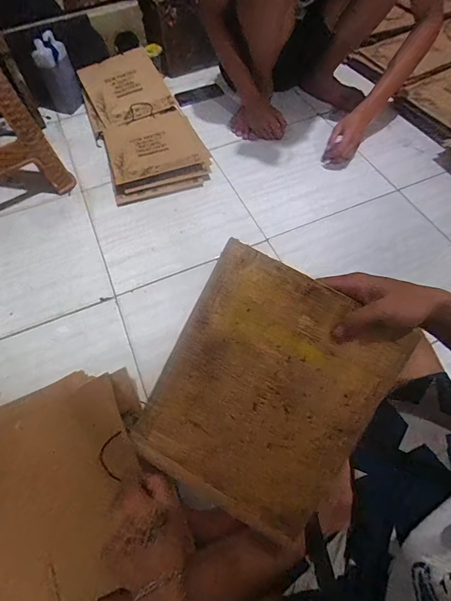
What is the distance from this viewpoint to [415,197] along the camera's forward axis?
0.965 m

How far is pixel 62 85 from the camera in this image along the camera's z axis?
123.6cm

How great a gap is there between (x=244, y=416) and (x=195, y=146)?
923 millimetres

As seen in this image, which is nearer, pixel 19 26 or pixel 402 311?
pixel 402 311

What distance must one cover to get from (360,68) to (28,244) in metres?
1.317

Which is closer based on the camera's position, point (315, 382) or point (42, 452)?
point (315, 382)

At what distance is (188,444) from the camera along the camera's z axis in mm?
431

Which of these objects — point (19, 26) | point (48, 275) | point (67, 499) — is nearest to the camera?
point (67, 499)

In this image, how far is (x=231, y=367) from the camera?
0.414 meters

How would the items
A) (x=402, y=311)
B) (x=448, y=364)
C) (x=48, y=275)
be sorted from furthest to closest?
(x=48, y=275)
(x=448, y=364)
(x=402, y=311)

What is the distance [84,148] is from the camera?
117.9cm

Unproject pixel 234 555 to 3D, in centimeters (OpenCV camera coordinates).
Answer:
(1.2, 33.5, 46.3)

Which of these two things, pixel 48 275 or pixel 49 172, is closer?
pixel 48 275

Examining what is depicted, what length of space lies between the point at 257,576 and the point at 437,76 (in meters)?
1.452

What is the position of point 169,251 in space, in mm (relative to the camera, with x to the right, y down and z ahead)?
(-145, -127, 905)

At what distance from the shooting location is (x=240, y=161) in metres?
1.077

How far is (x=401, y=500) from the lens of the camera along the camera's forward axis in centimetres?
48.4

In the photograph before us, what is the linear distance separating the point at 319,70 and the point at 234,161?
55.8 centimetres

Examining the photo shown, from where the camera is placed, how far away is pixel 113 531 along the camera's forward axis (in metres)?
0.370

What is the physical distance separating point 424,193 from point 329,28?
602mm

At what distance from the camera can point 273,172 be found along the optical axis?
1042mm

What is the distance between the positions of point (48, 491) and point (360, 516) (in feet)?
1.406

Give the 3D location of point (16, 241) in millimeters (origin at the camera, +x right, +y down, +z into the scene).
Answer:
(-567, -159, 952)
